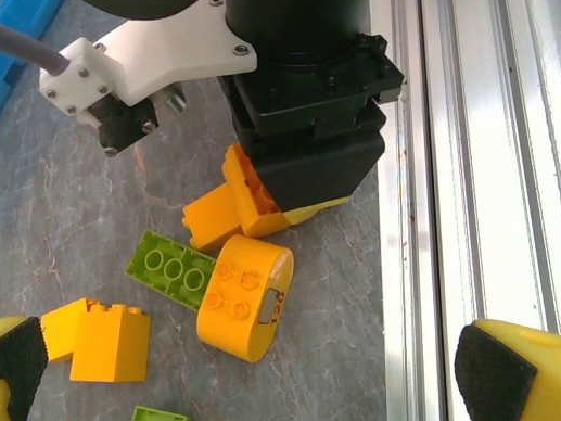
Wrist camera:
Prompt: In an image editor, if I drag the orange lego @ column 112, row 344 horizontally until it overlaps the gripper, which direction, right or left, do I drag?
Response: right

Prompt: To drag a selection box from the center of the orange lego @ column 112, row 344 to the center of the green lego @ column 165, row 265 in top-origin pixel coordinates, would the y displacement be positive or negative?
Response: negative

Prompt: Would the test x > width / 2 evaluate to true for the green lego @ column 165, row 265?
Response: no

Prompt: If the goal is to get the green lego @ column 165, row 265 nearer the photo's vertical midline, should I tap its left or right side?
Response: left

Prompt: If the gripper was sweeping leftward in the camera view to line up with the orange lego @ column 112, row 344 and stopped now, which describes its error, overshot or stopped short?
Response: stopped short

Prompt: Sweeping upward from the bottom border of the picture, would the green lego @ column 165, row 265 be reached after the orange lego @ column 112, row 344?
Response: yes

